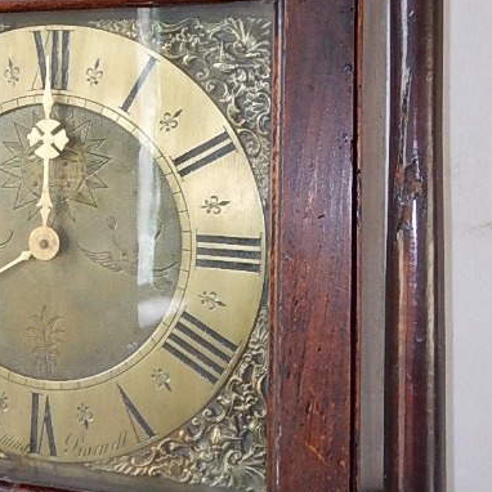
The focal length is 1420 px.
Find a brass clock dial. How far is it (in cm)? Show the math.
Pixel: (62, 240)
Edge pixels: (37, 461), (84, 19)
Apparent size = √((84 - 37)² + (461 - 19)²) = 444 px
Actual size ≈ 23.9 cm
Distance from the camera = focal length · actual size / apparent size = 1420 · 23.9 / 444 = 76.4 cm
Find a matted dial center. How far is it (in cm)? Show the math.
Pixel: (70, 254)
Edge pixels: (19, 107), (89, 376)
Apparent size = √((89 - 19)² + (376 - 107)²) = 278 px
Actual size ≈ 15.0 cm
Distance from the camera = focal length · actual size / apparent size = 1420 · 15.0 / 278 = 76.6 cm
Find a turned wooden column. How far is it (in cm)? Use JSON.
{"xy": [415, 298], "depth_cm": 67.6}
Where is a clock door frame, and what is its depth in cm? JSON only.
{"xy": [296, 281], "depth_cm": 70.9}
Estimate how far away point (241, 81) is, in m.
0.73
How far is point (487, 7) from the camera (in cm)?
93.9
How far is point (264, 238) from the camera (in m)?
0.72
